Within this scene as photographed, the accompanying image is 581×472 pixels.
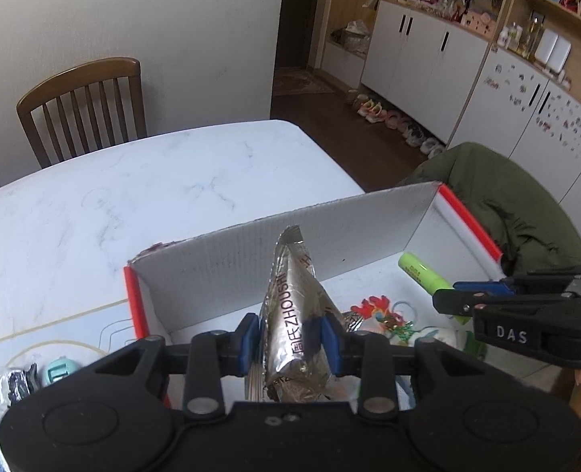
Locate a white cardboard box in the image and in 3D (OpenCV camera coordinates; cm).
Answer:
[259, 253], at (-2.3, 1.3, 22.2)

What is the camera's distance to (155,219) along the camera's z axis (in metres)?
0.33

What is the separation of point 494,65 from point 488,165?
127.4cm

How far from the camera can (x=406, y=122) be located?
2.02m

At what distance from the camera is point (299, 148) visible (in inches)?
17.75

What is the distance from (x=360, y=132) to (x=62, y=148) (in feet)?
6.00

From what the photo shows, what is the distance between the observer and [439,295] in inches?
7.67

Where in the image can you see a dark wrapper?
[18,381]

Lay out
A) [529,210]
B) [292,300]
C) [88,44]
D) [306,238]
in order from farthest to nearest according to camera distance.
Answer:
[88,44] → [529,210] → [306,238] → [292,300]

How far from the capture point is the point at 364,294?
0.960 feet

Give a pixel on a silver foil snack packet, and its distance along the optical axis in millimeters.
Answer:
(295, 309), 137 millimeters

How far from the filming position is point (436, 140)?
1.85 metres

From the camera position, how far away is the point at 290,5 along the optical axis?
2137 mm

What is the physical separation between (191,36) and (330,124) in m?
1.34

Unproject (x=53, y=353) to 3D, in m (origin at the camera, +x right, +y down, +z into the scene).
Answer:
(-0.232, 0.110, 0.206)

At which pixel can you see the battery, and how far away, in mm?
[421, 273], 225 mm

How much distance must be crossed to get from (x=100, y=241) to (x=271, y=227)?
8.94 inches

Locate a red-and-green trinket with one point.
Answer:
(379, 313)

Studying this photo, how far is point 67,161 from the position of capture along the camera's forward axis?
38.5cm

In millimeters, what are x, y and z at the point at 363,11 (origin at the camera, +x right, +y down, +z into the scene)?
(612, -1919, 1953)

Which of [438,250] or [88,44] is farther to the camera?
[88,44]

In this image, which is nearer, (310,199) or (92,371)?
(92,371)
